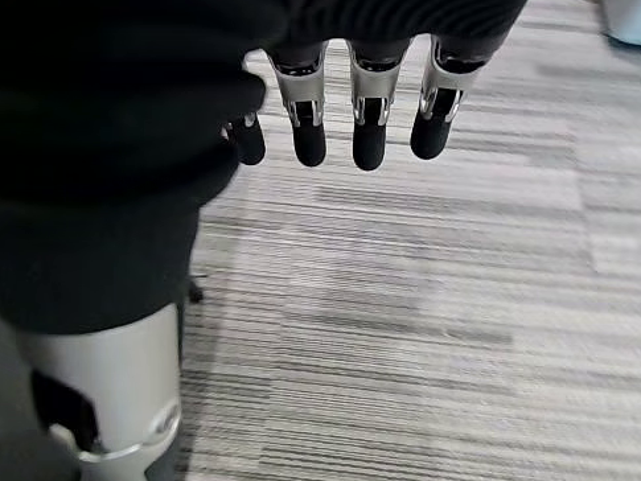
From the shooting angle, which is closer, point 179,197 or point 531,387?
point 179,197

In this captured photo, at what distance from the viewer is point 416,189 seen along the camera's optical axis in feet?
2.236

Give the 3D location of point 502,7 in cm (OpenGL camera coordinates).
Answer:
(3.6, 4.6, -8.3)

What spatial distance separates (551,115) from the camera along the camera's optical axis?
0.728 meters

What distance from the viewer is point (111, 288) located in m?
0.066

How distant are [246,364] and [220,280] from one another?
5.25 inches

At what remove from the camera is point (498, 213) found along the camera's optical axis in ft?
2.167

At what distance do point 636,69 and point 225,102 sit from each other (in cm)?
95.8

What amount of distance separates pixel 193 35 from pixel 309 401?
564 millimetres

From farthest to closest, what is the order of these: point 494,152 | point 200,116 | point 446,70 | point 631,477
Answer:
1. point 494,152
2. point 631,477
3. point 446,70
4. point 200,116

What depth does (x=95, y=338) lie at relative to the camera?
6.8cm

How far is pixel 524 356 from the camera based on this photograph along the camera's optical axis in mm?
578

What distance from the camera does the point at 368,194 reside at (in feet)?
2.234

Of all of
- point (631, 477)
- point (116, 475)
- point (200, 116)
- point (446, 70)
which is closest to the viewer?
point (200, 116)

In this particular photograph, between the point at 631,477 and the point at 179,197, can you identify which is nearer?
the point at 179,197

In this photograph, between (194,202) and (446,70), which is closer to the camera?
(194,202)

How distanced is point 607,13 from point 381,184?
1.943 ft

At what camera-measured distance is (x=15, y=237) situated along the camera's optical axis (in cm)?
5.4

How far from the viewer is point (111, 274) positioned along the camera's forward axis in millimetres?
64

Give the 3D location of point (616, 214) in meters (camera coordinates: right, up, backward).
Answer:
(0.471, 0.041, -0.654)

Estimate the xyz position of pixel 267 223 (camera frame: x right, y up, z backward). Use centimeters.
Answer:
(-8.4, 2.6, -67.0)

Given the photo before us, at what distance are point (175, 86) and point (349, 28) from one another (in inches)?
1.60

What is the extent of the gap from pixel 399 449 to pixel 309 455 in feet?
0.390
